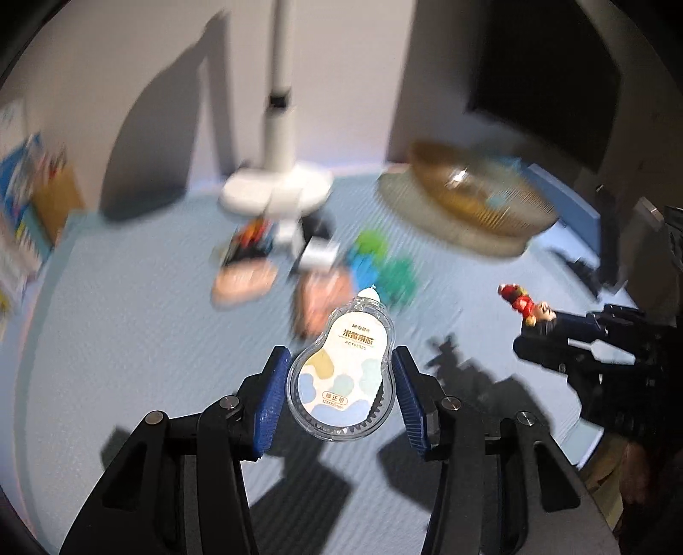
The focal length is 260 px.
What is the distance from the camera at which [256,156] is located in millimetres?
404

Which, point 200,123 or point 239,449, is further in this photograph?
point 200,123

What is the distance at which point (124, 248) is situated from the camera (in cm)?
25.0

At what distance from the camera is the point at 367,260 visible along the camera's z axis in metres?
0.256

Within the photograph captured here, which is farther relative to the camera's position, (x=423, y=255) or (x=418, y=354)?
(x=423, y=255)

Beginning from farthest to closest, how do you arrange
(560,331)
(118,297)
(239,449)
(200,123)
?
(200,123) > (118,297) > (560,331) > (239,449)

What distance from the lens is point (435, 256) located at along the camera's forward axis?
294 mm

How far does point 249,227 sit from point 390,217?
182mm

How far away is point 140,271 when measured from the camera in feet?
0.758

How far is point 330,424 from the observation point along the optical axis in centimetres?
9.9

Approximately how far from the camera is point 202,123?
1.049 feet

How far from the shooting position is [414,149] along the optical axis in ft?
1.274

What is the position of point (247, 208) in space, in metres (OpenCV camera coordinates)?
(-0.113, -0.095, 0.303)

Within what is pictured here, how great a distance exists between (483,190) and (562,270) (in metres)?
0.226

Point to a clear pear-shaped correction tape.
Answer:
(342,380)

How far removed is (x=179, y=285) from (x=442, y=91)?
57.5cm

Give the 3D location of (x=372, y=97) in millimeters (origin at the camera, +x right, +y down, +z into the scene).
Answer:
(62, -340, 385)

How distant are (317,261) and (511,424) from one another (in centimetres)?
19.5
